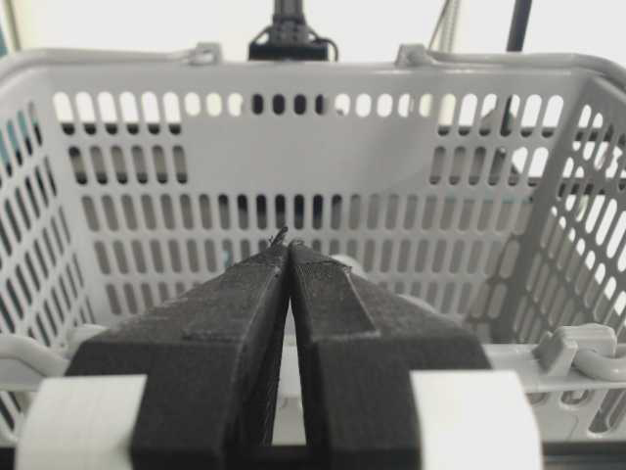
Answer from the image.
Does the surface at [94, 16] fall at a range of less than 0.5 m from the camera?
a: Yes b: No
b
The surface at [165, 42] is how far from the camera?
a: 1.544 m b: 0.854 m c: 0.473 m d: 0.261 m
b
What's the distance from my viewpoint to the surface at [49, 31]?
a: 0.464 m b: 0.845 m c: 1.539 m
b
